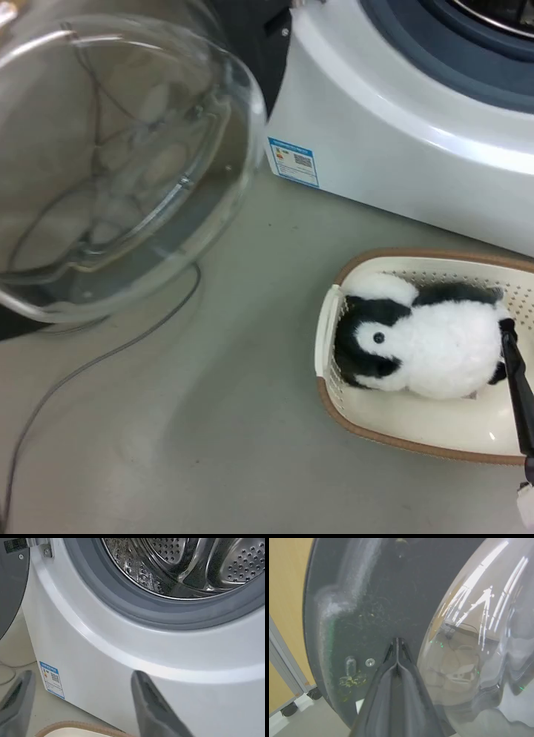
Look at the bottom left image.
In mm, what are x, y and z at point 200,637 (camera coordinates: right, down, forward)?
(93, 1, 368)

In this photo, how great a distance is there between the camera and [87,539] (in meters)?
0.42

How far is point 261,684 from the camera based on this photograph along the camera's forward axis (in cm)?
33.9

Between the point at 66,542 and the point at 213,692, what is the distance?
32.8 centimetres

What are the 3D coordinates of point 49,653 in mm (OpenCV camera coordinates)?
(-193, 34, 545)

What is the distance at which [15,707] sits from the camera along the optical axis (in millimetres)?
77

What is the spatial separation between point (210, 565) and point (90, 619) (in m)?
0.39

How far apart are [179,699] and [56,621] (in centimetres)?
27.5

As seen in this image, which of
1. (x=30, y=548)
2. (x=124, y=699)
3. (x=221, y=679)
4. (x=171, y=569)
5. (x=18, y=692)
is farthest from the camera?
(x=171, y=569)

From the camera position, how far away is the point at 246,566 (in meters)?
0.66

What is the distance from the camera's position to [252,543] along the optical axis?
2.067 ft

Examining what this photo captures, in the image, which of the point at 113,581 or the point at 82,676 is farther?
the point at 82,676

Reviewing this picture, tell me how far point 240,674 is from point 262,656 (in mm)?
35

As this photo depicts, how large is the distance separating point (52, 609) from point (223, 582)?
1.504 ft

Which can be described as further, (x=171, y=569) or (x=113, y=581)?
(x=171, y=569)

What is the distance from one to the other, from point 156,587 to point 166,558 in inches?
3.40

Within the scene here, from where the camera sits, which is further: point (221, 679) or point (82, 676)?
point (82, 676)

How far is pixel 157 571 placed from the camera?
758 mm

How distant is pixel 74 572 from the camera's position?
1.386ft

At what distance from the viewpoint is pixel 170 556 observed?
0.73 metres

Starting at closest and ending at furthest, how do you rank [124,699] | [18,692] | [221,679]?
1. [18,692]
2. [221,679]
3. [124,699]

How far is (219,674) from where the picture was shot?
371 millimetres

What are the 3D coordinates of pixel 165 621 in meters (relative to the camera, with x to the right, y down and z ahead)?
(0.047, -0.023, 0.387)
